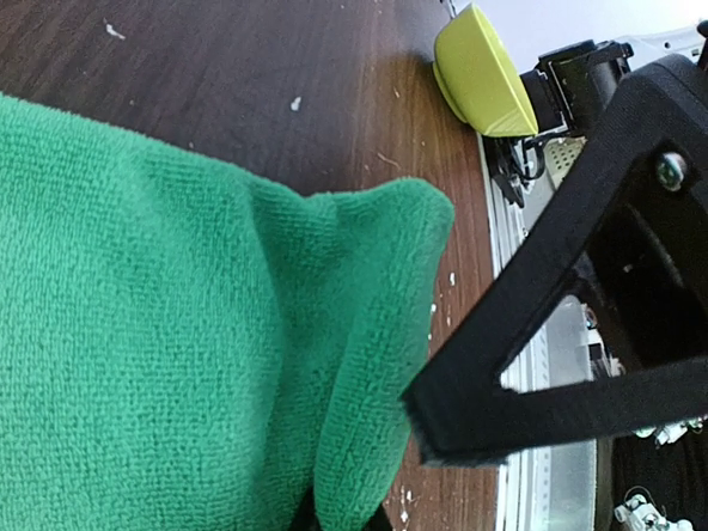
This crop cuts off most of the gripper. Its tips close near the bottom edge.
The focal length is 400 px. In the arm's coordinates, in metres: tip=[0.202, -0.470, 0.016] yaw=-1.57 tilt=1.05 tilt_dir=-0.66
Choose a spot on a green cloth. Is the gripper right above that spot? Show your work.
Green cloth: pixel (185, 341)
Spot straight below the gripper: (339, 507)
Gap right in the image ~ -0.046 m
Gap up in the image ~ 0.035 m
Image right, in the arm's axes = (cos(yaw), sin(yaw)) = (cos(-1.57), sin(-1.57)) = (0.001, -1.000)
Image up, in the arm's axes = (-sin(yaw), cos(yaw)) = (1.000, 0.001)
Move = gap right * image right + gap up * image up = -0.046 * (0.001, -1.000) + 0.035 * (1.000, 0.001) = (0.035, 0.046) m
New position = tip + move = (0.202, -0.470) + (0.035, 0.046) = (0.237, -0.424) m
Length of the move = sqrt(0.035**2 + 0.046**2) = 0.058 m
Lined up (within 0.02 m)? 0.058 >= 0.02, so no
